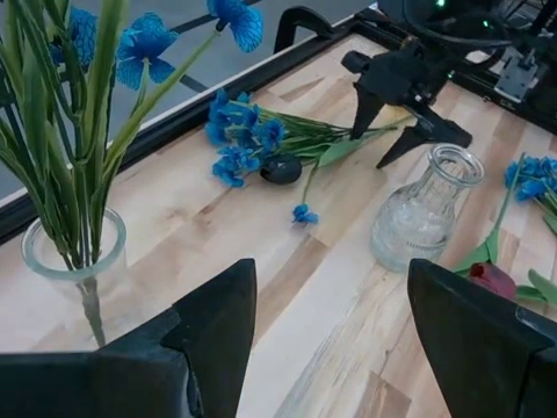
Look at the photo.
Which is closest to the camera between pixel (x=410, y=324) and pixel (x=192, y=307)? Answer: Pixel (x=192, y=307)
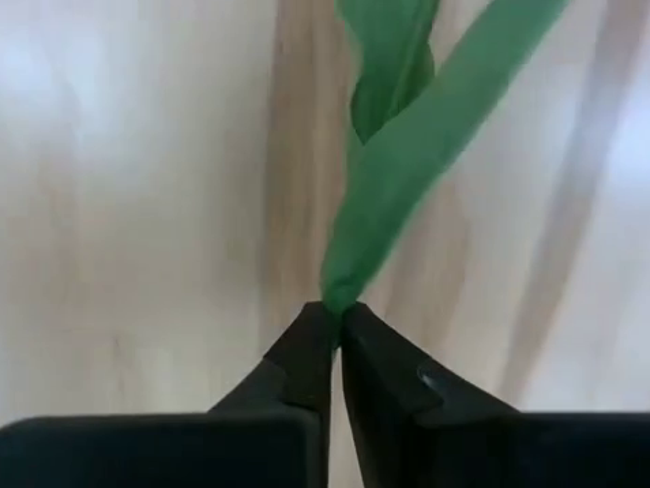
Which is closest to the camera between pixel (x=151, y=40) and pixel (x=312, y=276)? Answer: Pixel (x=151, y=40)
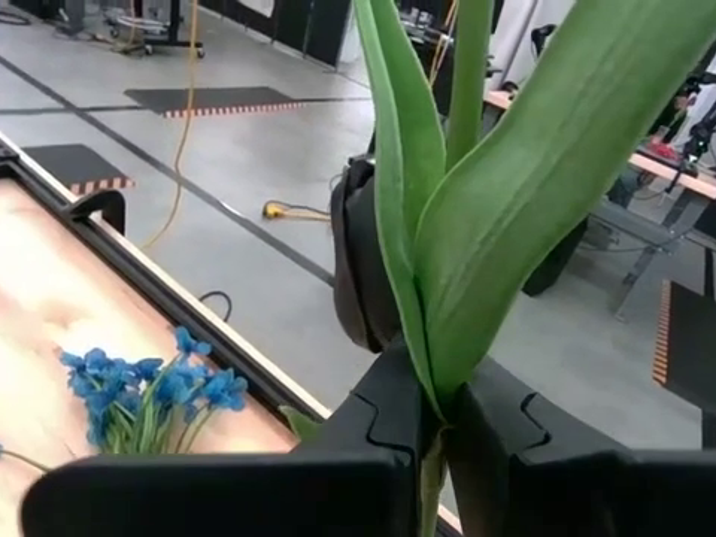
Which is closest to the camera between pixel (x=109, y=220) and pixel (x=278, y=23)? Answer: Pixel (x=109, y=220)
